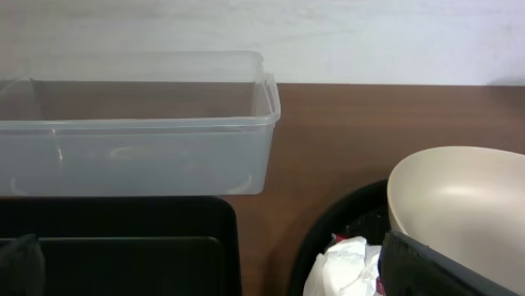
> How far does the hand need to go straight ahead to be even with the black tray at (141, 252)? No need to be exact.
15 centimeters.
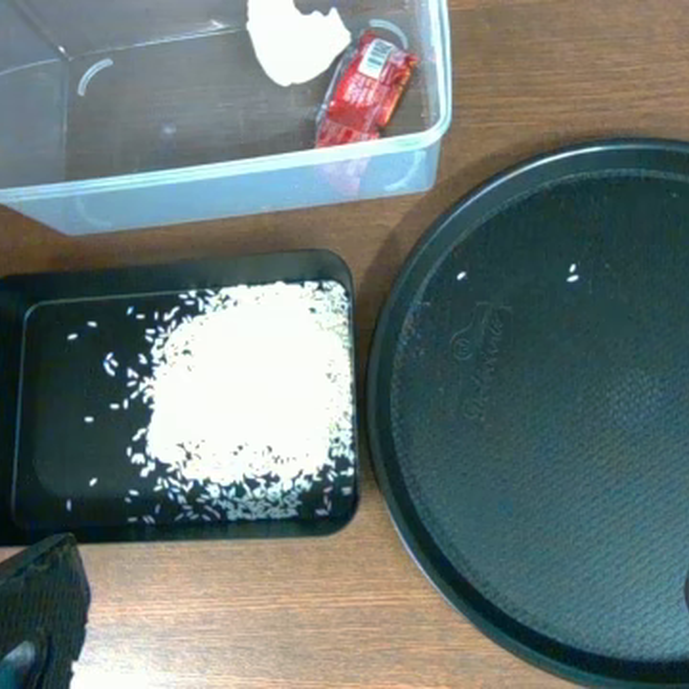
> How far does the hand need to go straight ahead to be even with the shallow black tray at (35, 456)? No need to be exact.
30 centimeters.
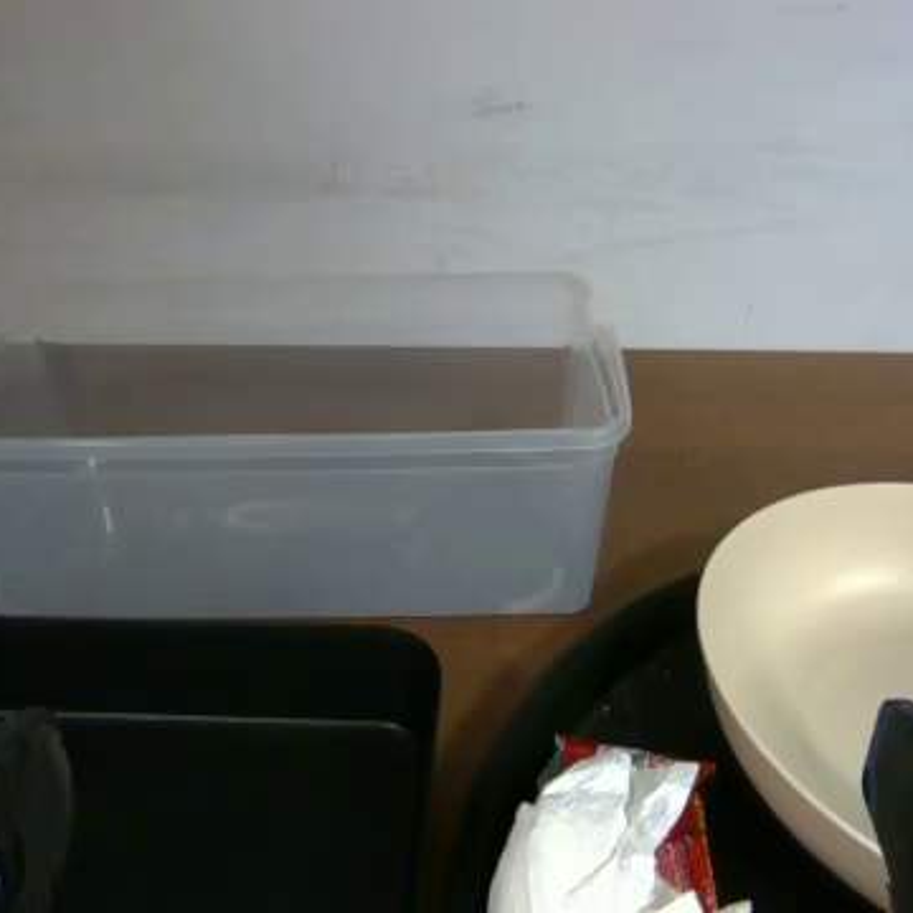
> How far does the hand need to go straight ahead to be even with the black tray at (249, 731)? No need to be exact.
16 centimeters.
